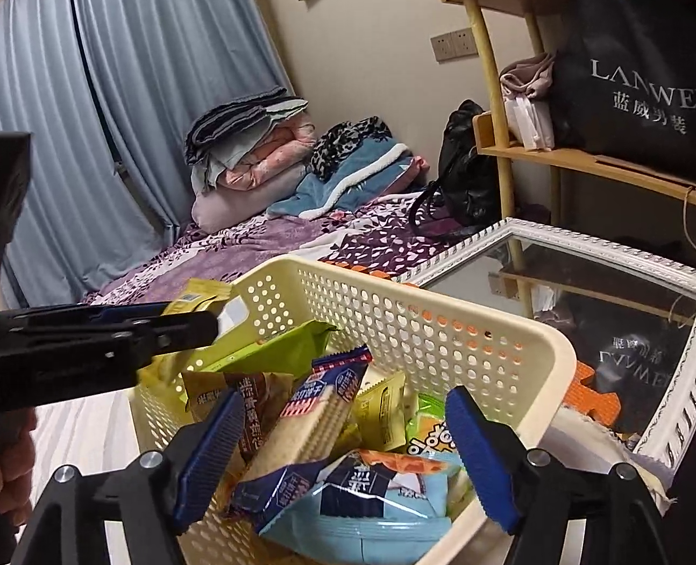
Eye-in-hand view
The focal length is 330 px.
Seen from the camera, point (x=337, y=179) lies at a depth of 1179 mm.
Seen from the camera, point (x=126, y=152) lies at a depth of 1208 mm.
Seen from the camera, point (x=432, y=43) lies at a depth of 803 mm.
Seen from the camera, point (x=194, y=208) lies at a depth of 1459 mm.
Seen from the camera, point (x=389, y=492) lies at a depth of 110 mm.
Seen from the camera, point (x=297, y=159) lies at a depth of 1338 mm.
